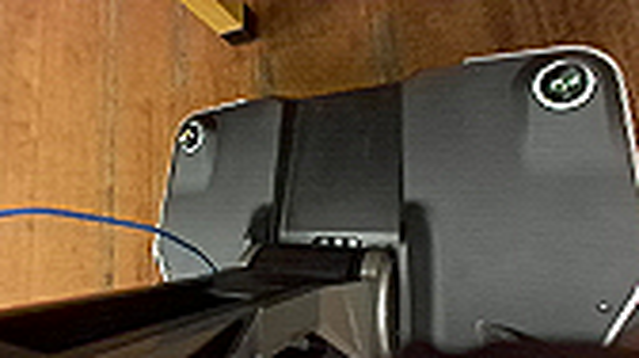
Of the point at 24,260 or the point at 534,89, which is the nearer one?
the point at 534,89

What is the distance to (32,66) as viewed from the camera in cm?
133.1

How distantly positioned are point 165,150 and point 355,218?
73.1 cm

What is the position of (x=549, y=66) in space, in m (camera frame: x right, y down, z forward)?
(0.256, -0.124, 0.380)

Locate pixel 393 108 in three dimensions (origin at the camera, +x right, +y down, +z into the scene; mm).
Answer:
(108, -101, 493)

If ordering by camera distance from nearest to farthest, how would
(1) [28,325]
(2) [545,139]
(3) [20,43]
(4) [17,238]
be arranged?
(1) [28,325] → (2) [545,139] → (4) [17,238] → (3) [20,43]

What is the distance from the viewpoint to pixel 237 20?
2.704ft

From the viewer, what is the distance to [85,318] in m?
0.207

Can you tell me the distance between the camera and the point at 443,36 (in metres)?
0.715

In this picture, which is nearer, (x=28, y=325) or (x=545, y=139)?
(x=28, y=325)

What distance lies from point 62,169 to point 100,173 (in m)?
0.196

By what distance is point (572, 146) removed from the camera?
1.191 ft

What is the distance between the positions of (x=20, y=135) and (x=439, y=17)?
1.497m

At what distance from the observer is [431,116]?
42.8cm

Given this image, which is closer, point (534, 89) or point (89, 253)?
point (534, 89)

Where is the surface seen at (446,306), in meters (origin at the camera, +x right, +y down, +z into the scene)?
(0.137, 0.136, 0.366)

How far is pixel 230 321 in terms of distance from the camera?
0.647 ft

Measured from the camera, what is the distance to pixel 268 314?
21.0 cm

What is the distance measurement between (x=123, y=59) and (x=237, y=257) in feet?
3.120

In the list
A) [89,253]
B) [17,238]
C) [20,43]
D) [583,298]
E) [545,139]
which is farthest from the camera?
[20,43]

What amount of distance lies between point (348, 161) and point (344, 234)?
0.336ft

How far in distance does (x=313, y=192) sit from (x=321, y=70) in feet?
1.395

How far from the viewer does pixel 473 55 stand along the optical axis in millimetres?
686
